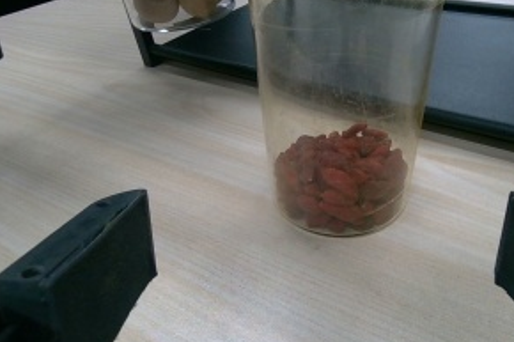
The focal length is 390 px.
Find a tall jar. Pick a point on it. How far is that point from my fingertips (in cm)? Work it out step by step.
Where the fingertips would meet: at (318, 201), depth ≈ 11.2 cm
Tall jar: at (344, 18), depth ≈ 11.4 cm
Forward = object depth − fingertip depth = 11.4 − 11.2 = 0.2 cm
Right of the fingertips ≈ 0.8 cm
Down from the fingertips ≈ -5.4 cm
Total distance = √(forward² + right² + down²) = √(0.2² + 0.8² + (-5.4)²) = 5.5 cm
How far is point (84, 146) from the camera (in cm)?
23.3
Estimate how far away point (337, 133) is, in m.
0.136
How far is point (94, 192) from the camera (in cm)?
19.9
